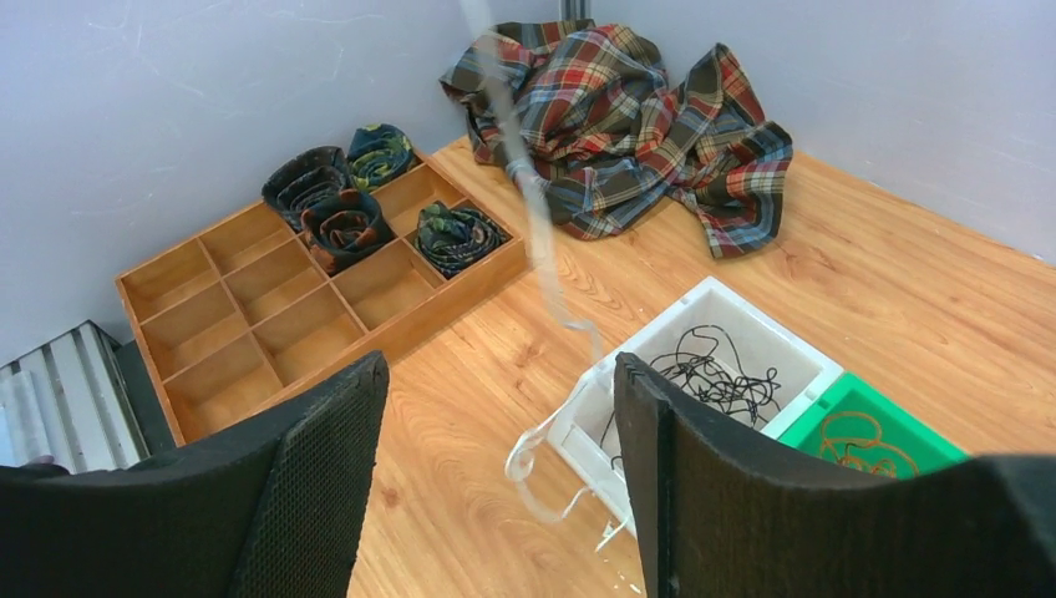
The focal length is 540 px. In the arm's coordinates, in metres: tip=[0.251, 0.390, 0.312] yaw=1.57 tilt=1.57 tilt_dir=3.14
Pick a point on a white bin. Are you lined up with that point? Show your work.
White bin: at (771, 348)
Spot straight below the gripper: (554, 597)
Offset right in the image ≈ 0.173 m
Offset up in the image ≈ 0.149 m
Image right, in the arm's axes = (cos(yaw), sin(yaw)) = (cos(1.57), sin(1.57)) = (0.001, 1.000)
Image up, in the arm's axes = (-sin(yaw), cos(yaw)) = (-1.000, 0.001)
Move = offset right × image right + offset up × image up = 0.173 × (0.001, 1.000) + 0.149 × (-1.000, 0.001) = (-0.149, 0.173) m
Goal = tip + move = (0.251, 0.390) + (-0.149, 0.173) = (0.102, 0.563) m
Distance to move = √((-0.149)² + 0.173²) = 0.228 m
Lined up (within 0.02 m)? 0.228 ≥ 0.02, so no
